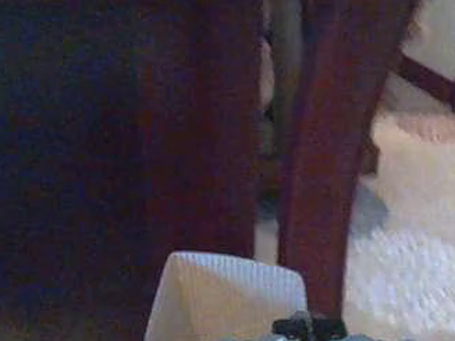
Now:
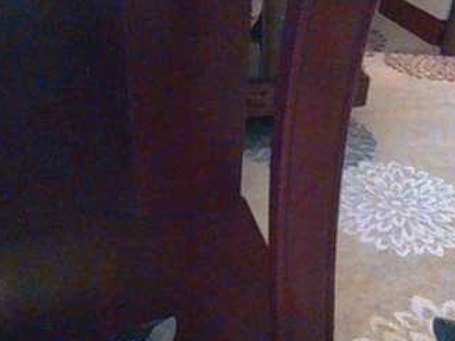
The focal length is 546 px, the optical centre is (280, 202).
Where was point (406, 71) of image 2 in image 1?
[419, 133]
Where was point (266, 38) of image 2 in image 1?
[277, 117]
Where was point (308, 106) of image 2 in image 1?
[307, 230]
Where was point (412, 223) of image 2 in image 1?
[425, 296]
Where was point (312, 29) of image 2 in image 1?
[307, 168]
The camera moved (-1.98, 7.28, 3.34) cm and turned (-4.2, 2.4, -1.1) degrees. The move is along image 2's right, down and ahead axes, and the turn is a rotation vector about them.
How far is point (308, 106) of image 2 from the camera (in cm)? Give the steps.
Same point in image 1: (307, 230)
Lens distortion: small
With the camera's turn undone = (307, 230) rotated by (4.2, -2.4, 1.1) degrees = (284, 190)
Shift in y = 190 - 106 = 84 px
Pixels from centre = 190 - 202 = -12 px
Depth = (focal length · move down - pixels from centre · move ahead) / shift = (546 · 7.28 - (-12) · 3.34) / 84 = (3974.88 - (-40.08)) / 84 = 4014.96 / 84 = 47.8 cm
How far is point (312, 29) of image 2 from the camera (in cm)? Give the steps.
Same point in image 1: (307, 168)
Lens distortion: small
With the camera's turn undone = (307, 168) rotated by (4.2, -2.4, 1.1) degrees = (285, 128)
Shift in y = 128 - 29 = 99 px
Pixels from centre = 128 - 202 = -74 px
Depth = (focal length · move down - pixels from centre · move ahead) / shift = (546 · 7.28 - (-74) · 3.34) / 99 = (3974.88 - (-247.16)) / 99 = 4222.04 / 99 = 42.6 cm
